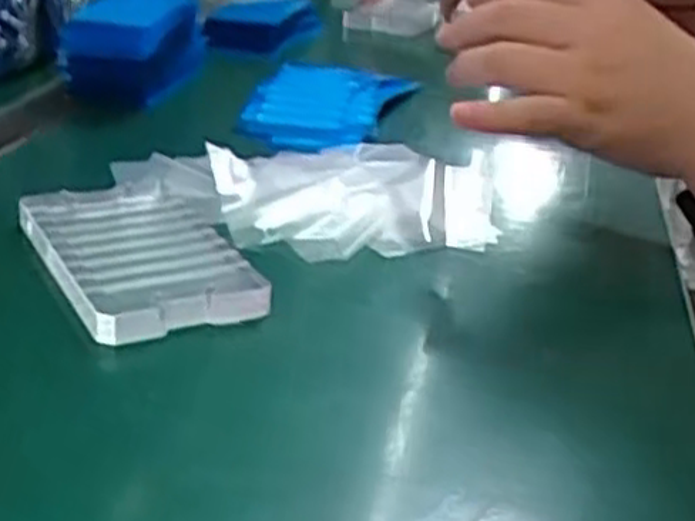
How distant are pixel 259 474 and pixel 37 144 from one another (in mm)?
303

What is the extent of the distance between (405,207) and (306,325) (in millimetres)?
117

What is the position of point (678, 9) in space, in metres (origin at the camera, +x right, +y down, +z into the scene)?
(0.284, -0.216, 0.846)

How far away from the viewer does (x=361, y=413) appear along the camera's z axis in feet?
1.07

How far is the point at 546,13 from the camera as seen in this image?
17.97 inches

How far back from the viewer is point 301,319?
0.39 metres

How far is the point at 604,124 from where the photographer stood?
44.3 centimetres

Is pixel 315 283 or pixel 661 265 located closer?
pixel 315 283

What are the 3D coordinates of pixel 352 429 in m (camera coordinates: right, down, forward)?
(0.002, 0.055, 0.321)

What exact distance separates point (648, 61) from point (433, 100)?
10.47 inches

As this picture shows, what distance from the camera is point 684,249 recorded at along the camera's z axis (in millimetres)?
605

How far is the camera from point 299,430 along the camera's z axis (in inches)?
12.62

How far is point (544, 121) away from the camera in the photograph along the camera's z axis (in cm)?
44.0

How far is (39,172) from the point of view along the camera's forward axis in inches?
20.06

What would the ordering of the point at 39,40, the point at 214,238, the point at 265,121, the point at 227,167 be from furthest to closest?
the point at 39,40 > the point at 265,121 > the point at 227,167 > the point at 214,238

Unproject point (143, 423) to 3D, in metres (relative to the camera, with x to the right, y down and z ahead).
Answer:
(-0.065, 0.052, 0.315)

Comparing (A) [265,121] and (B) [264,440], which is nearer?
(B) [264,440]

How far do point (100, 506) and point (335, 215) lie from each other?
0.706ft

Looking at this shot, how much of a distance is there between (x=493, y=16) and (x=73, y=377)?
0.851 ft

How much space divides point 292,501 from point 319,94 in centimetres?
37.5

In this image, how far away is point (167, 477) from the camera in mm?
292

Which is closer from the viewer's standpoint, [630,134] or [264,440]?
[264,440]

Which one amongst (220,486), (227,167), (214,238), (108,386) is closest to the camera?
(220,486)
